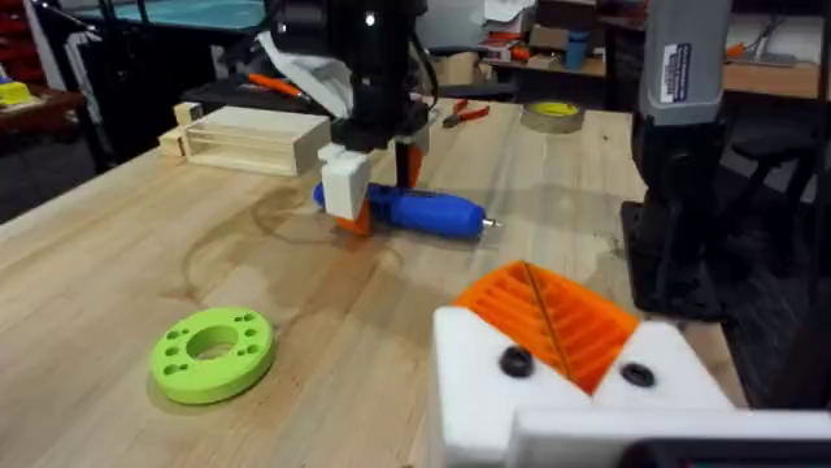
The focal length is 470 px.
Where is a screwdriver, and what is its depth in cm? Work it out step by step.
Position in the image: (422, 211)
Endpoints: (430, 232), (436, 194)
Apparent size = sqrt((436 - 430)^2 + (232 - 194)^2) = 38 px
True size: about 4.1 cm
Depth = focal length * true size / apparent size = 470 * 4.1 / 38 = 50.7 cm
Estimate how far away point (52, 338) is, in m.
0.40
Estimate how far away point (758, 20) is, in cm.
174.9
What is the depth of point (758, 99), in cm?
178.9
